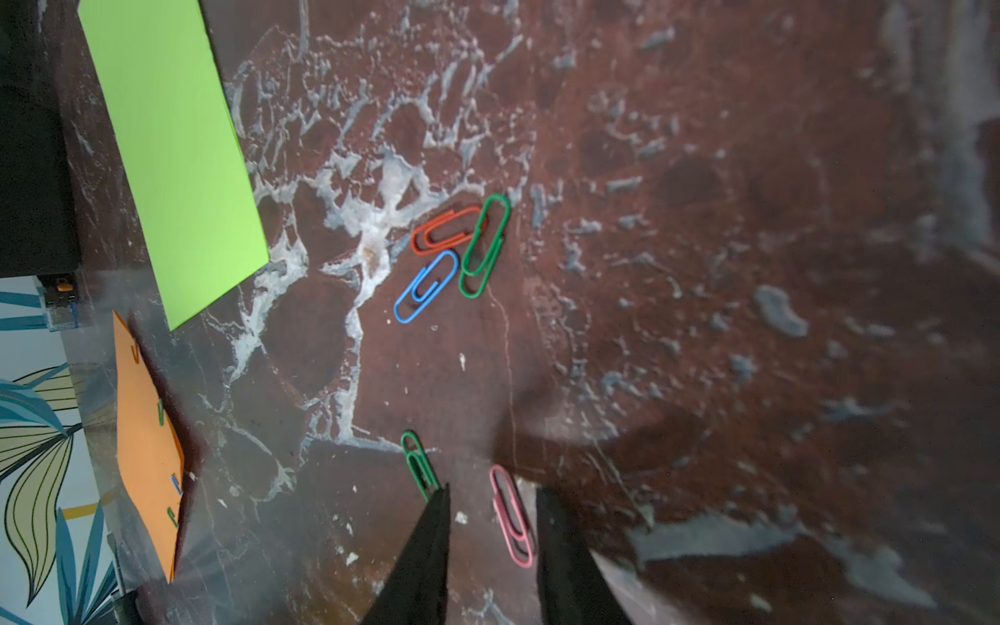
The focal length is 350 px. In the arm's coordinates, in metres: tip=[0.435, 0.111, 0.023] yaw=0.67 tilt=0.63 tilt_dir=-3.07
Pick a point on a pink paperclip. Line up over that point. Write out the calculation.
Pink paperclip: at (512, 514)
Where the gripper would land: (510, 488)
Offset right in the picture ≈ 0.001 m
Offset up in the picture ≈ -0.008 m
Picture right, in the arm's axes = (cos(yaw), sin(yaw)) = (cos(0.67), sin(0.67)) = (0.784, 0.621)
Picture up, in the arm's axes = (-sin(yaw), cos(yaw)) = (-0.621, 0.784)
Move = offset right × picture right + offset up × picture up = 0.001 × (0.784, 0.621) + (-0.008) × (-0.621, 0.784) = (0.006, -0.006) m
New position = tip + move = (0.435, 0.111) + (0.006, -0.006) = (0.441, 0.105) m
Distance to move = √(0.006² + (-0.006)²) = 0.008 m
Lined up before moving (within 0.02 m)? 0.008 < 0.02, so yes
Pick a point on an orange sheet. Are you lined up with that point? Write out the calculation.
Orange sheet: at (148, 433)
Where the gripper would land: (510, 488)
Offset right in the picture ≈ -0.354 m
Offset up in the picture ≈ -0.078 m (measured in the arm's xy plane; from this camera angle, the point appears above the landing spot)
Picture right, in the arm's axes = (cos(yaw), sin(yaw)) = (cos(0.67), sin(0.67)) = (0.784, 0.621)
Picture up, in the arm's axes = (-sin(yaw), cos(yaw)) = (-0.621, 0.784)
Move = offset right × picture right + offset up × picture up = -0.354 × (0.784, 0.621) + (-0.078) × (-0.621, 0.784) = (-0.229, -0.281) m
New position = tip + move = (0.435, 0.111) + (-0.229, -0.281) = (0.206, -0.170) m
Distance to move = √((-0.229)² + (-0.281)²) = 0.362 m
Lined up (within 0.02 m)? 0.362 ≥ 0.02, so no
